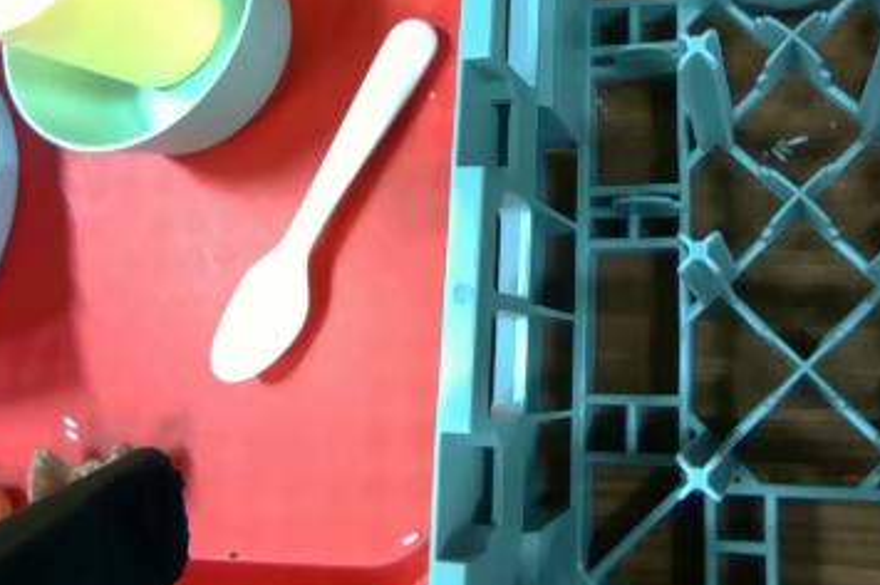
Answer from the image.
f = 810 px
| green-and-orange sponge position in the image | No green-and-orange sponge visible. |
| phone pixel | No phone in this image. |
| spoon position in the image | column 325, row 199 |
